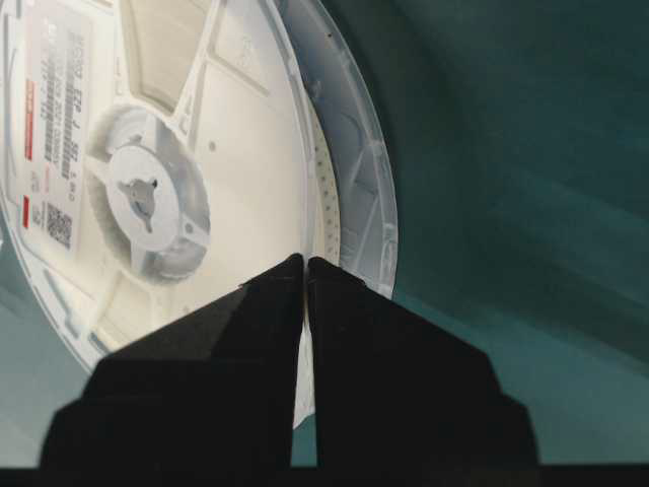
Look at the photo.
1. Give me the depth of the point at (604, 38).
Roughly 12.7 cm.
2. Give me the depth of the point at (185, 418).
Roughly 7.9 cm.
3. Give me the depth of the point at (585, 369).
Roughly 15.1 cm.
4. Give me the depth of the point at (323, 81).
Roughly 15.7 cm.
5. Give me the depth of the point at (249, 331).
Roughly 10.2 cm.
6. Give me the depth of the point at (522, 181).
Roughly 14.5 cm.
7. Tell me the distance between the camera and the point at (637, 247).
Roughly 13.6 cm.
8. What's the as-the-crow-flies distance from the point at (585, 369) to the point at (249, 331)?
Roughly 8.8 cm.
